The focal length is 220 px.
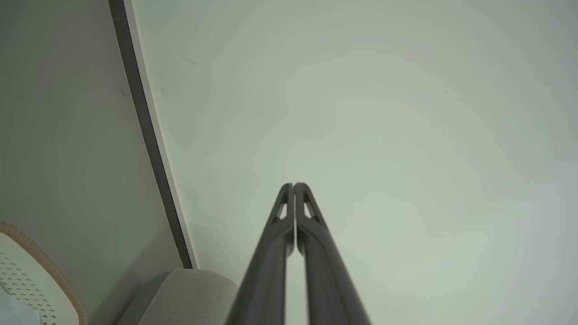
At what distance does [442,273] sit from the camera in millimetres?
914

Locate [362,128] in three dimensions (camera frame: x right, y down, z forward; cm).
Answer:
(22.3, -13.2, 66.7)

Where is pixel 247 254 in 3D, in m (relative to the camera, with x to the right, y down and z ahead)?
(-0.171, 0.337, 0.904)

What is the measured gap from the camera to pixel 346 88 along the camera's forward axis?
0.620 m

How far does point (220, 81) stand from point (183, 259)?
2.428ft

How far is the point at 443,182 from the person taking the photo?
2.396 ft

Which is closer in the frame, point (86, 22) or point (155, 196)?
point (86, 22)

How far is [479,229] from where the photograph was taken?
803 mm

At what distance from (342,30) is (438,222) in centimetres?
72.9

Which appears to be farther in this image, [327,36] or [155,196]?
[155,196]

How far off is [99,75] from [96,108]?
0.084 metres

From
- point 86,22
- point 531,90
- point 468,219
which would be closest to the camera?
point 86,22

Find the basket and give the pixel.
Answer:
[31,271]

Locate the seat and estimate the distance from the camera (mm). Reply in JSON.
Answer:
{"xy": [181, 293], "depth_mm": 644}

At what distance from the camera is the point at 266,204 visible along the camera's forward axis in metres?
0.796

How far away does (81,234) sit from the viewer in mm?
497

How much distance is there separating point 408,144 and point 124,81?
33.83 inches

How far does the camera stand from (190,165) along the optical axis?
740 mm

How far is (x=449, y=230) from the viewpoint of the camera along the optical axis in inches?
32.03
